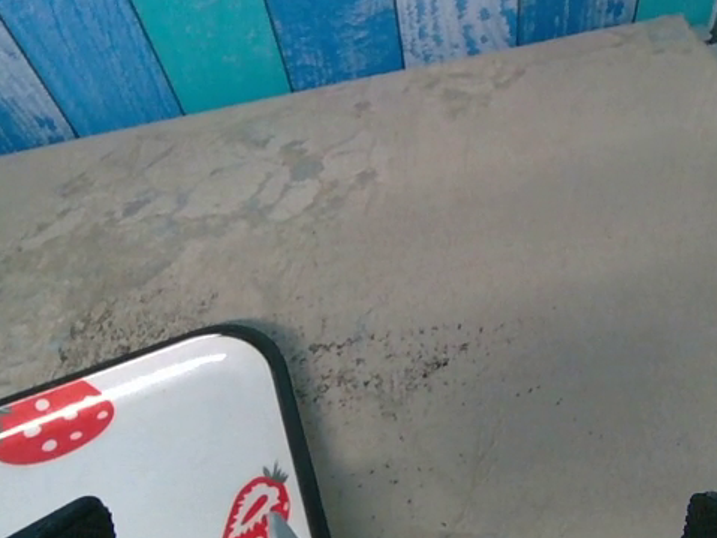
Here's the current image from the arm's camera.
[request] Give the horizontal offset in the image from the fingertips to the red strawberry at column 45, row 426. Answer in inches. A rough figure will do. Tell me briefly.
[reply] Should be 8 in to the left.
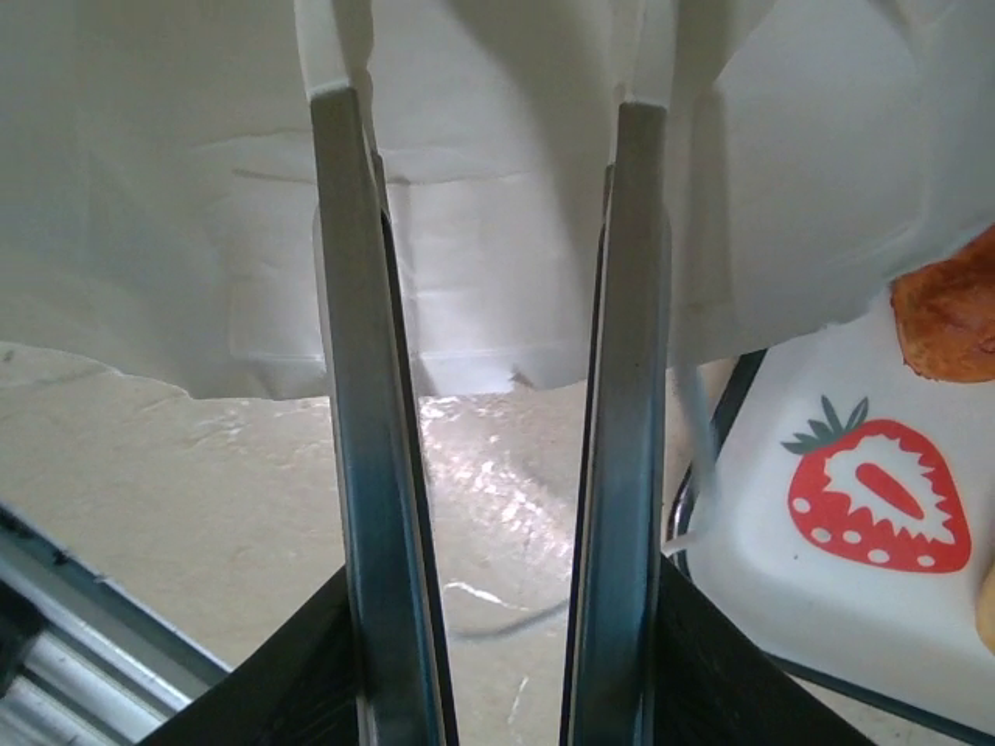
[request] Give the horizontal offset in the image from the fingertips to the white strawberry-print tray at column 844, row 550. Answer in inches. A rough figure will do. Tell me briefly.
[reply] Should be 4 in to the right.
